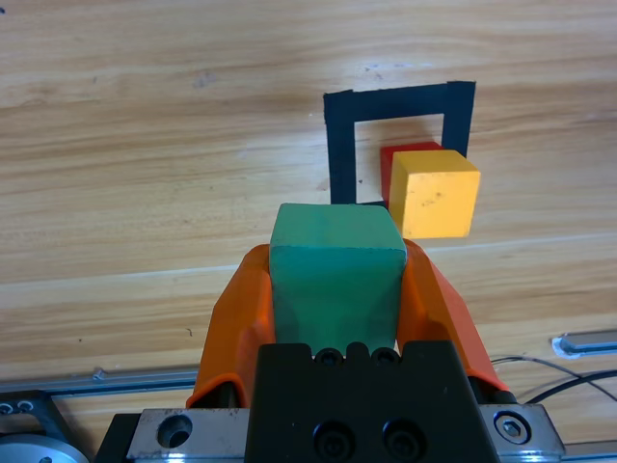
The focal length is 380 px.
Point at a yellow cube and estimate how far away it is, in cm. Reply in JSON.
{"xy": [434, 185], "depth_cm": 20.3}
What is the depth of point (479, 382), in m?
0.085
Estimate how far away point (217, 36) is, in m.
0.234
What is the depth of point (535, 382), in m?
0.405
